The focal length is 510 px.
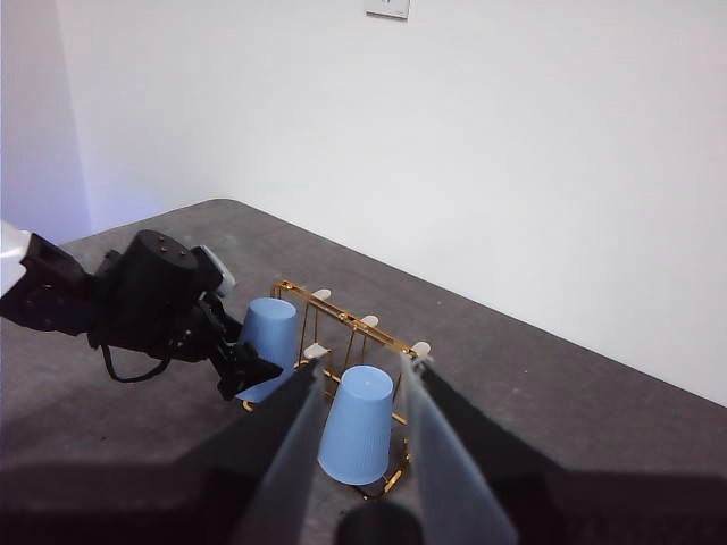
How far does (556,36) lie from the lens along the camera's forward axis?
0.742 metres

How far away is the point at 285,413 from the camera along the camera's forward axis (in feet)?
0.314

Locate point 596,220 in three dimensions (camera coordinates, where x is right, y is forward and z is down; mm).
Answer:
(354, 812, -79)

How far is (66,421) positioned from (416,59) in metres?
0.739

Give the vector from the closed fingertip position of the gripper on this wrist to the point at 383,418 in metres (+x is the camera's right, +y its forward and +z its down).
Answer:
(0.010, 0.413, 0.125)

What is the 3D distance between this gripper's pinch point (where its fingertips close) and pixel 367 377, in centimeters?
43.2

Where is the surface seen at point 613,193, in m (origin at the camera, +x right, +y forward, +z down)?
(0.367, 0.783, -0.118)

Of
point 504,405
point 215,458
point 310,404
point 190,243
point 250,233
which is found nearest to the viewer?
point 215,458

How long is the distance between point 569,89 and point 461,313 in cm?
41.3

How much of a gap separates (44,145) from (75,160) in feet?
0.278

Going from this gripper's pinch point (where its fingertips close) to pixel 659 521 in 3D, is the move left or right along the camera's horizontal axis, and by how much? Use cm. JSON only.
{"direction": "right", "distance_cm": 2.9}

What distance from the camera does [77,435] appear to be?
612 mm

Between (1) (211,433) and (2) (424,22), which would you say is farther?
(2) (424,22)

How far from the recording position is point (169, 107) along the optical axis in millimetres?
1228

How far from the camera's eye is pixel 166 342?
0.473m

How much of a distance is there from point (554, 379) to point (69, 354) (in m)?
0.721

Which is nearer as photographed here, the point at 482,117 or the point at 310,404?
the point at 310,404

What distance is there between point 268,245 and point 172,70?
48.0 centimetres

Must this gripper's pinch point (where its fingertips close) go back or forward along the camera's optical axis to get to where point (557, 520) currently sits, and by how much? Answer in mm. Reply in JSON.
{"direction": "back", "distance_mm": 69}

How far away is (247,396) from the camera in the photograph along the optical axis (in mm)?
627

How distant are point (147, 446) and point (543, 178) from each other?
27.08 inches

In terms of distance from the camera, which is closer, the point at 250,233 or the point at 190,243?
the point at 190,243

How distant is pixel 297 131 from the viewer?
1060 millimetres

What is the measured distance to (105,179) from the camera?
1.495 meters

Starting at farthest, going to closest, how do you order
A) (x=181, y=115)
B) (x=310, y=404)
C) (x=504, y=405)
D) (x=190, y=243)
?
(x=181, y=115) → (x=190, y=243) → (x=504, y=405) → (x=310, y=404)

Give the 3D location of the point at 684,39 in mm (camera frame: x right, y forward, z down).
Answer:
(403, 663, -300)

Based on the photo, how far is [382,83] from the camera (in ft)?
2.999
